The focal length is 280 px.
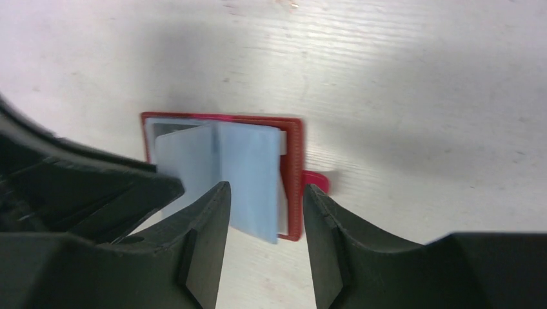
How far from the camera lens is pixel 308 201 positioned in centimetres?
12.8

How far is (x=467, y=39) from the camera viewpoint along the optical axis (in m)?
0.161

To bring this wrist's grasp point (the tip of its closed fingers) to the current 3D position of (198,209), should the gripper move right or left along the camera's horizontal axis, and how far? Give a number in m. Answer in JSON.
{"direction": "left", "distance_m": 0.023}

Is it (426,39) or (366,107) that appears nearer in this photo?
(426,39)

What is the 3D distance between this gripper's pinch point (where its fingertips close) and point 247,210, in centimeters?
9.5

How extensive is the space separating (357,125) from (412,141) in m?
0.038

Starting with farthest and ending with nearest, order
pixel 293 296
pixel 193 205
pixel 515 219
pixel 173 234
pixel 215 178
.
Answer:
pixel 293 296
pixel 215 178
pixel 515 219
pixel 193 205
pixel 173 234

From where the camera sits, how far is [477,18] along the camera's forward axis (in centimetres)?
15.7

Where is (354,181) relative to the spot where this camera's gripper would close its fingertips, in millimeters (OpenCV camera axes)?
(66, 3, 62)

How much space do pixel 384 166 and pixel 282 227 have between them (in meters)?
0.099

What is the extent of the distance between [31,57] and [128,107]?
141mm

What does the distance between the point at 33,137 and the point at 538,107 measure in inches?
10.96

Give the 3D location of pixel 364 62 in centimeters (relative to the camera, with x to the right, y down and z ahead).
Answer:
(6.2, -6.1, 18.5)

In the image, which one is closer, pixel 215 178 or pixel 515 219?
pixel 515 219

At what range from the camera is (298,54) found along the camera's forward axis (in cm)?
19.9

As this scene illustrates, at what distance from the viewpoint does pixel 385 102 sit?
187mm

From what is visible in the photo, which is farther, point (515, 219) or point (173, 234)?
point (515, 219)

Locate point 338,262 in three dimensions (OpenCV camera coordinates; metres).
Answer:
(0.017, 0.028, 0.072)

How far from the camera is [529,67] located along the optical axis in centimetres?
15.5

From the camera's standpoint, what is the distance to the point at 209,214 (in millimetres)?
97

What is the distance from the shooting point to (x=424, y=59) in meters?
0.172

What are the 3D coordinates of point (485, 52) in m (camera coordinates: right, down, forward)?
(0.124, -0.059, 0.160)

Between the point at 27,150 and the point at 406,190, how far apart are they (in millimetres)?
224

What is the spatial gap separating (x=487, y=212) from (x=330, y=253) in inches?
6.39

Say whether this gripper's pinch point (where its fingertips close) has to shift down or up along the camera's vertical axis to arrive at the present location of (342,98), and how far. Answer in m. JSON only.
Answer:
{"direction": "up", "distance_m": 0.057}

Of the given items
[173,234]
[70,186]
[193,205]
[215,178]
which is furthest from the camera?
[215,178]

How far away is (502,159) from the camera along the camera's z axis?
6.76 inches
